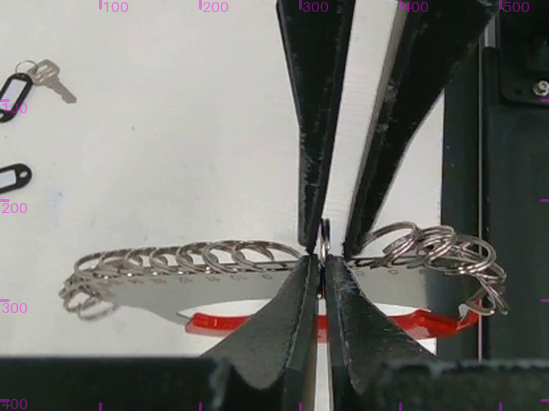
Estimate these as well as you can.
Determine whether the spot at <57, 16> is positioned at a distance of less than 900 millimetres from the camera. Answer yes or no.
Yes
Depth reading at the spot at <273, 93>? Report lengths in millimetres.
453 millimetres
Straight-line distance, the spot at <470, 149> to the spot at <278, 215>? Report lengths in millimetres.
177 millimetres
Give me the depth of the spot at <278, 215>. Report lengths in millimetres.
409 millimetres
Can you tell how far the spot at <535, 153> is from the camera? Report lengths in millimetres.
421 millimetres
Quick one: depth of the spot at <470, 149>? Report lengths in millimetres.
434 millimetres
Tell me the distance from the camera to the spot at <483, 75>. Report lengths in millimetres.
456 millimetres
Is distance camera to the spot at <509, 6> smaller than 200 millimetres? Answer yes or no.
No
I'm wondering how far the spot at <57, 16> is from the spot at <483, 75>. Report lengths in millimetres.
391 millimetres
